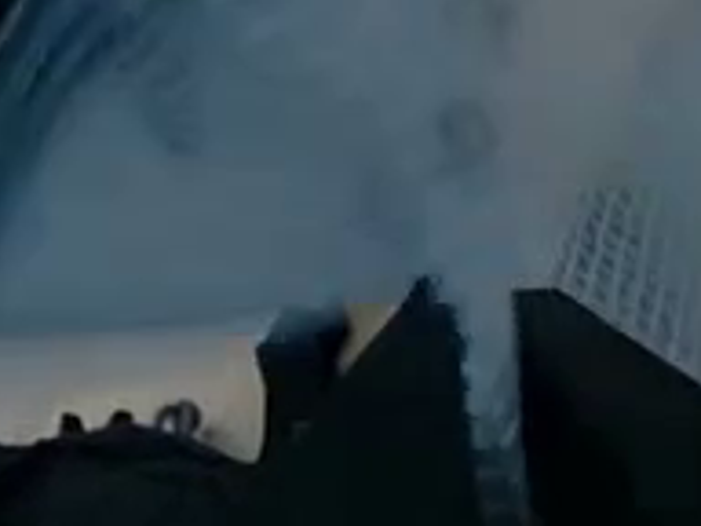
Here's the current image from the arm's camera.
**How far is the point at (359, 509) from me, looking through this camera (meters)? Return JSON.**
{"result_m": 0.065}

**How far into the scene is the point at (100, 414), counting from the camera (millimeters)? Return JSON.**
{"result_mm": 426}

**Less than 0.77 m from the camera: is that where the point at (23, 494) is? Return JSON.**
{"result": true}

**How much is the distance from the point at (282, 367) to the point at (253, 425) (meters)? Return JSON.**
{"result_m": 0.022}

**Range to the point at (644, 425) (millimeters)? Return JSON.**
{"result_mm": 74}

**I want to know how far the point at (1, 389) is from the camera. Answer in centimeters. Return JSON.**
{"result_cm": 47.5}

